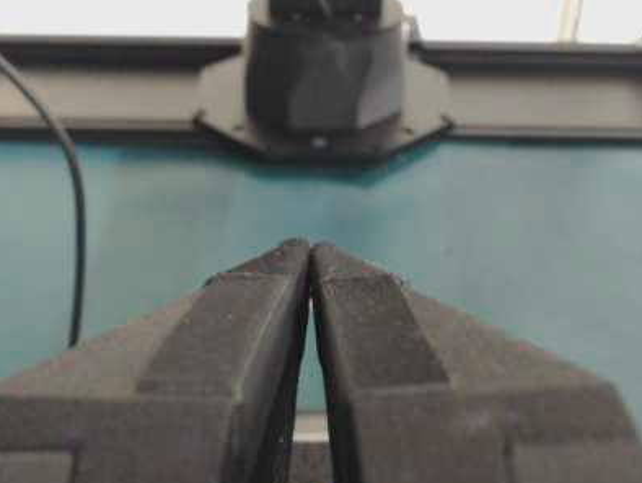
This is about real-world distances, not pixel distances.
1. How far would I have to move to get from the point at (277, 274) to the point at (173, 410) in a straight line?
About 0.040 meters
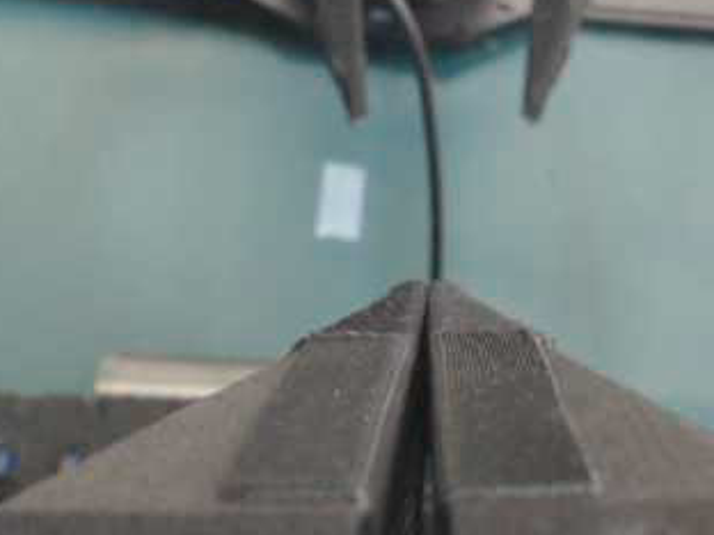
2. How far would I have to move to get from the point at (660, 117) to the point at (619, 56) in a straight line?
About 0.064 meters
